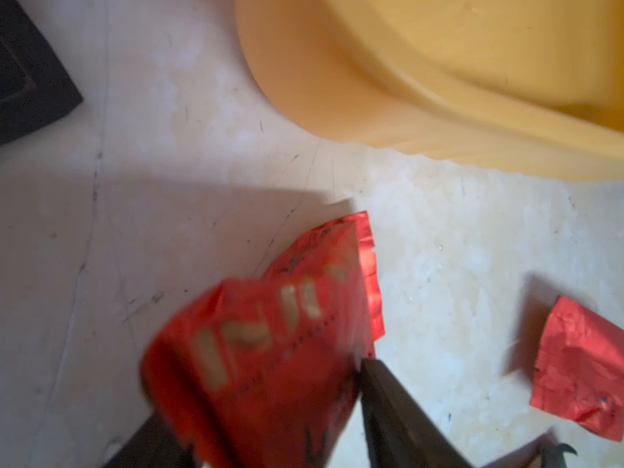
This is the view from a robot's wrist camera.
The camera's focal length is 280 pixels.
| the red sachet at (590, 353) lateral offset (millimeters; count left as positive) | -165 |
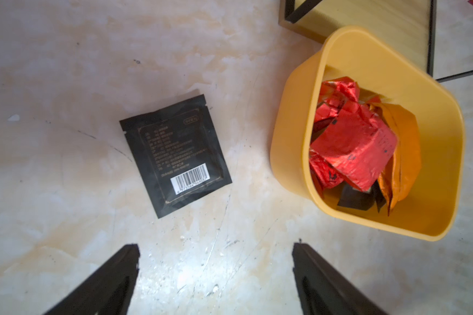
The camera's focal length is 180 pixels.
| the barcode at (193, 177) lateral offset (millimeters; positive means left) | +20 |
